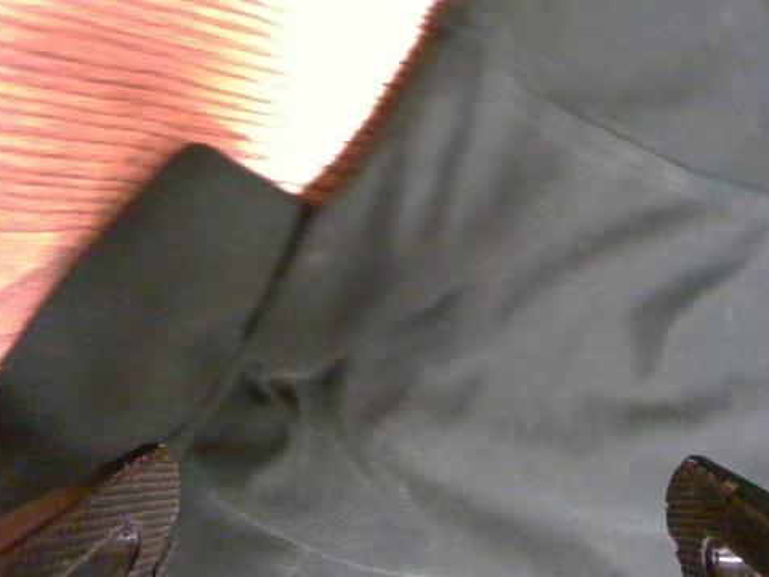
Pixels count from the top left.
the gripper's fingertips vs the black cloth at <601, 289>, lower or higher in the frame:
lower
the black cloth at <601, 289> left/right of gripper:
right
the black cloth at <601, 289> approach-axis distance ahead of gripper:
10.9 cm
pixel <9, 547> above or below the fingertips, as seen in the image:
below
